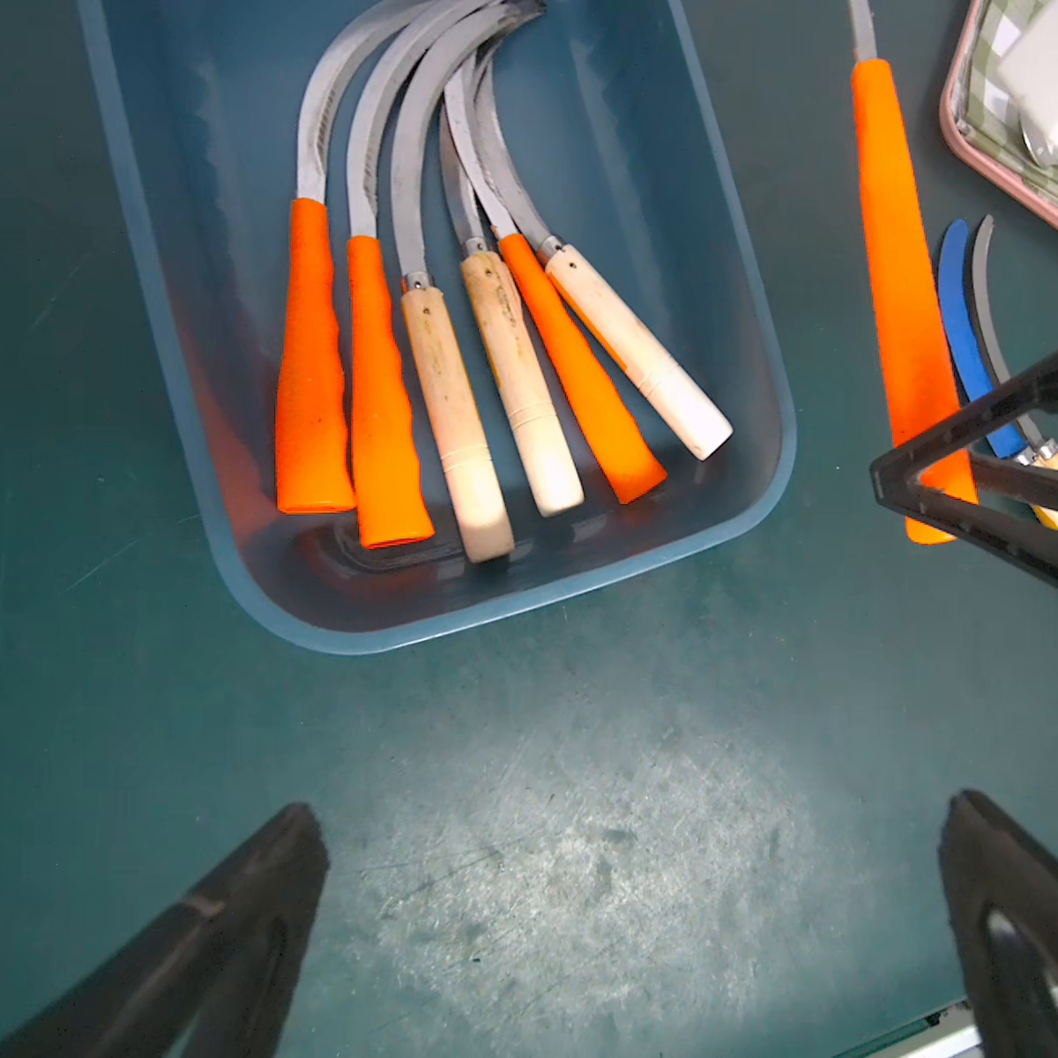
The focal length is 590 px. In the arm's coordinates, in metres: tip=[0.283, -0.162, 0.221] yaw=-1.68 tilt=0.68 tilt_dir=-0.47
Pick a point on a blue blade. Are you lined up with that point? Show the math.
Blue blade: pixel (964, 339)
Spot straight below the gripper: (496, 694)
Offset right in the image ~ 0.311 m
Offset up in the image ~ 0.212 m
Image right, in the arm's axes = (cos(yaw), sin(yaw)) = (cos(-1.68), sin(-1.68)) = (-0.109, -0.994)
Image up, in the arm's axes = (-sin(yaw), cos(yaw)) = (0.994, -0.109)
Move = offset right * image right + offset up * image up = 0.311 * (-0.109, -0.994) + 0.212 * (0.994, -0.109) = (0.177, -0.332) m
Target = tip + move = (0.283, -0.162) + (0.177, -0.332) = (0.460, -0.494) m
Distance to move = sqrt(0.177**2 + (-0.332)**2) = 0.376 m
Lined up (within 0.02 m)? 0.376 >= 0.02, so no
